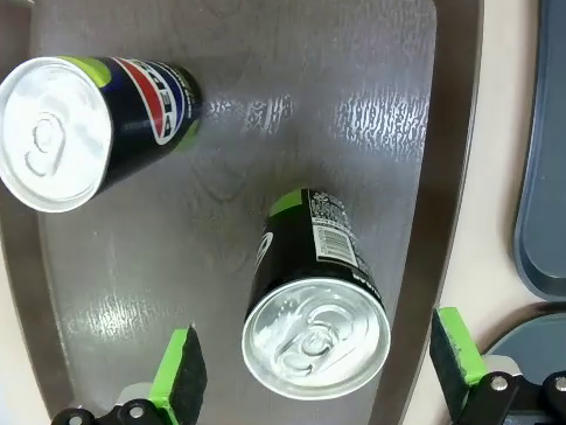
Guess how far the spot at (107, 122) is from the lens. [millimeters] It's 120 millimeters away.
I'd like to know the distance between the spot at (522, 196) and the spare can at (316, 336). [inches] Straight line: 6.8 inches.
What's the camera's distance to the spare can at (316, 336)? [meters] About 0.141 meters.
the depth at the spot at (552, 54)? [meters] Close to 0.210 meters.
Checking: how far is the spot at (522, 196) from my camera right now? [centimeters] Depth: 23.4 centimeters.
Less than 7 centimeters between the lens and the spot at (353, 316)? No
